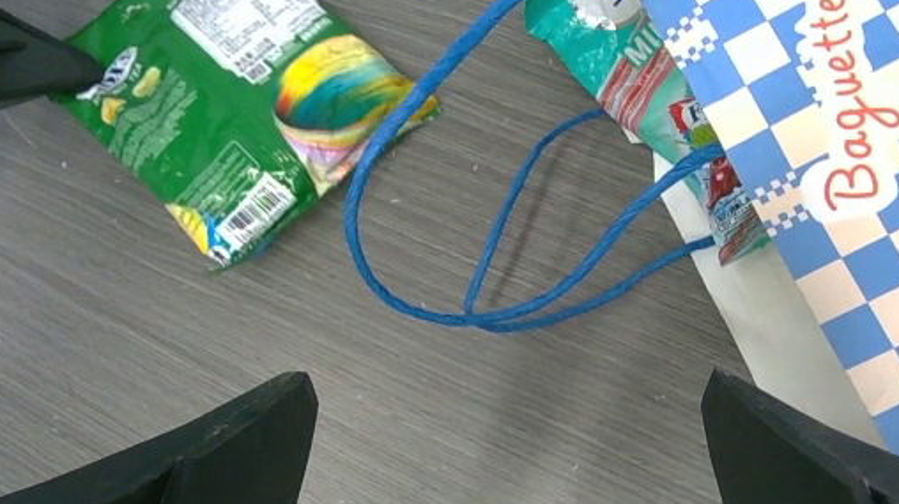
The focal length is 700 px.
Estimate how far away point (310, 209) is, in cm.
34.7
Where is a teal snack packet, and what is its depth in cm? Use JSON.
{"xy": [593, 23], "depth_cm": 29.3}
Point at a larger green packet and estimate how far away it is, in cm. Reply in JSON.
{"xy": [239, 99], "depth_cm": 33.7}
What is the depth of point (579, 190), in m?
0.32
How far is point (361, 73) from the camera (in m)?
0.33
